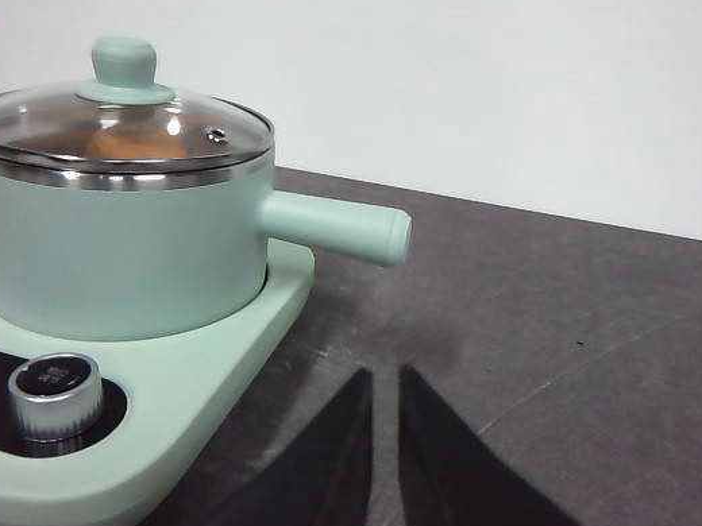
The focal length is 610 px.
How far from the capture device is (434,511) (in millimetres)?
85

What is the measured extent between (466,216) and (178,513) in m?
0.469

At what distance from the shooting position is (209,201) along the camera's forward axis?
0.297 meters

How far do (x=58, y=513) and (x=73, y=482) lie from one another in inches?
0.42

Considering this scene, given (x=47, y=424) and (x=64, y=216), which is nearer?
(x=47, y=424)

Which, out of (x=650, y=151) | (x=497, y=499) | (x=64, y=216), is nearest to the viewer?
(x=497, y=499)

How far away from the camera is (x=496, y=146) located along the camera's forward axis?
0.704 meters

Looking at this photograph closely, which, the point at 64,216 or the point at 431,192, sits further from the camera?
the point at 431,192

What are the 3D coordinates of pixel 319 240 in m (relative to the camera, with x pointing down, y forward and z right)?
(-0.012, 0.326, -0.017)

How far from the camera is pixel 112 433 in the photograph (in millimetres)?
252

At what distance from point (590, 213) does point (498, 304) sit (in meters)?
0.281

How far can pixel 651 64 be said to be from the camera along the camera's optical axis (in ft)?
2.082

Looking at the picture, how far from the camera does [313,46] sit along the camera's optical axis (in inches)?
27.94

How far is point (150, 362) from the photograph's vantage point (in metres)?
0.296

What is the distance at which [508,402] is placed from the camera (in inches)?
15.01

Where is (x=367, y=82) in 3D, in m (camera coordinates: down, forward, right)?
(-0.213, 0.711, 0.020)

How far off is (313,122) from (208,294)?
46.4 centimetres

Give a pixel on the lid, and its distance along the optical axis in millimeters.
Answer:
[114, 128], 292 millimeters
